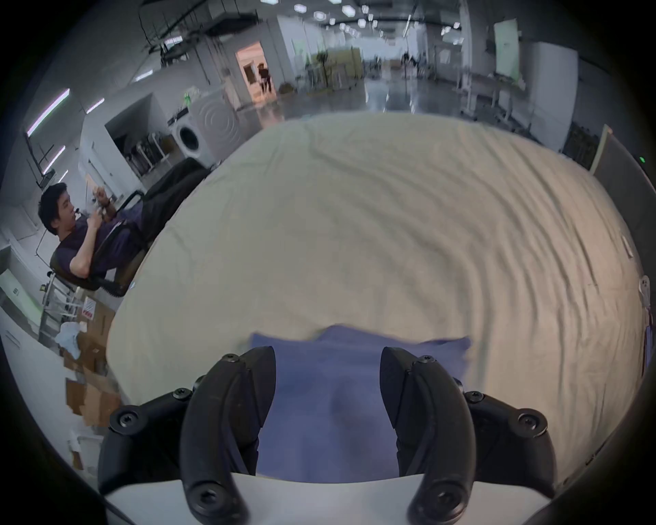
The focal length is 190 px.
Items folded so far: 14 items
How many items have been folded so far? 14 items
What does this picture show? A gripper is over a piece of cloth on a large fabric-covered surface, with a person seated to the left in a big indoor workspace.
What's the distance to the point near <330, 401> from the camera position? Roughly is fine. Looks like 16 centimetres.
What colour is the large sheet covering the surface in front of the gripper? The sheet is a pale cream colour.
